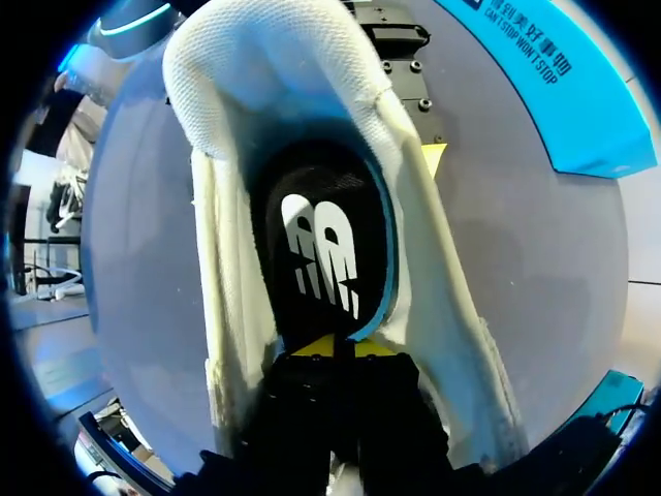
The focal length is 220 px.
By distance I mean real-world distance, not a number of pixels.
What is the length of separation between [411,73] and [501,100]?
16.3cm

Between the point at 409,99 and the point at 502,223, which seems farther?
the point at 502,223

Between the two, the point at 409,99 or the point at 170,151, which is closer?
the point at 409,99

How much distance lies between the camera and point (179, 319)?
0.446 ft

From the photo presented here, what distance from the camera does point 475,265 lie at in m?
0.133

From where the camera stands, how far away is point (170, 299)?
0.136m

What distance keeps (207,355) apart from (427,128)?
20.6 centimetres

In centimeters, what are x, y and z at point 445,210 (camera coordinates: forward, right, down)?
(13.4, 6.8, -2.9)

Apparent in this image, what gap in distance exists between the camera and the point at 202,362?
13.5 centimetres

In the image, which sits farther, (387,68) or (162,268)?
(162,268)

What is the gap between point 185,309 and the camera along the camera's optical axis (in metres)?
0.136

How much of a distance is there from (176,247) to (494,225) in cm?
24.7

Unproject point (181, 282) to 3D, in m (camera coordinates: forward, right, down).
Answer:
(0.136, -0.130, 0.023)

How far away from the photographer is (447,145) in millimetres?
134

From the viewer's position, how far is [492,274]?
5.22 inches

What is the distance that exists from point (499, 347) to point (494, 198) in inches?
4.65

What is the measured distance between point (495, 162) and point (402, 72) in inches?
4.61

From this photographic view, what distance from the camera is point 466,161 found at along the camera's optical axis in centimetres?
13.4

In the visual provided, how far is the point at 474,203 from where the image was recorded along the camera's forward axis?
5.25 inches

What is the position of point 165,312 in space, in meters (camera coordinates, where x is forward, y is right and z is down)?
(0.136, -0.156, 0.051)

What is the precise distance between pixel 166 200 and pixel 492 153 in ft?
0.907
